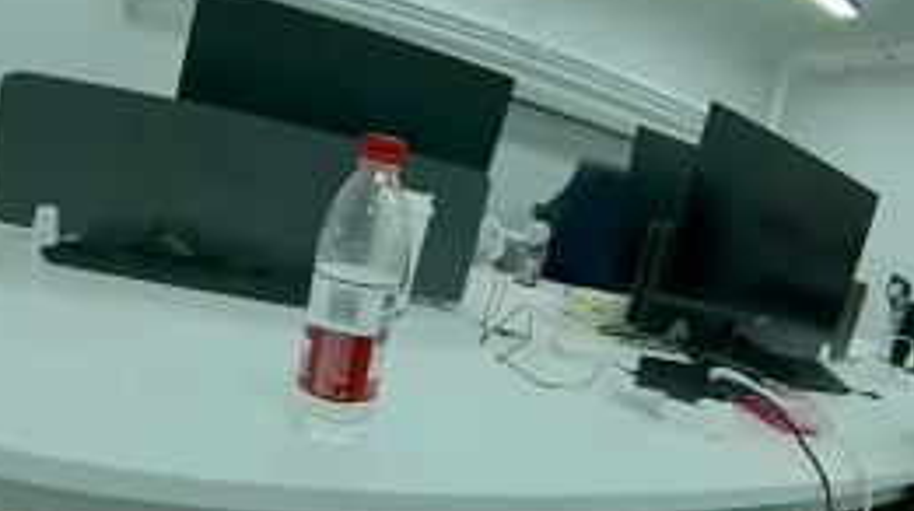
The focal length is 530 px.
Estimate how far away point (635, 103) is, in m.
4.087
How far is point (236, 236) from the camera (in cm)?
79.8
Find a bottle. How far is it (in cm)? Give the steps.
Pixel: (365, 229)
Edges: (326, 438), (385, 139)
Apparent span = √((385 - 326)² + (438 - 139)²) = 305 px
Physical span ≈ 22.4 cm
Distance from the camera = focal length · physical span / apparent span = 530 · 22.4 / 305 = 38.9 cm
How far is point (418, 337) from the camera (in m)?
0.736
